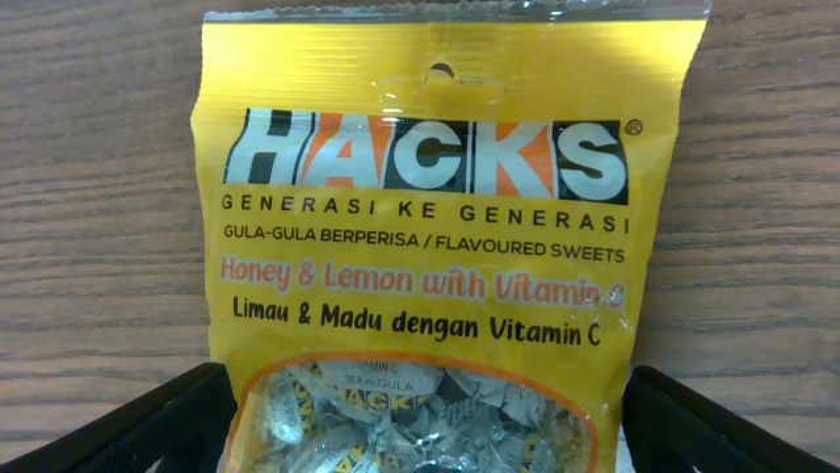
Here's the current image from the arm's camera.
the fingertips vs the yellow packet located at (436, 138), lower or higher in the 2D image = lower
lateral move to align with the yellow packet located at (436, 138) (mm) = right by 4
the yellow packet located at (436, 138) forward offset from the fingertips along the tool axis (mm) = 22
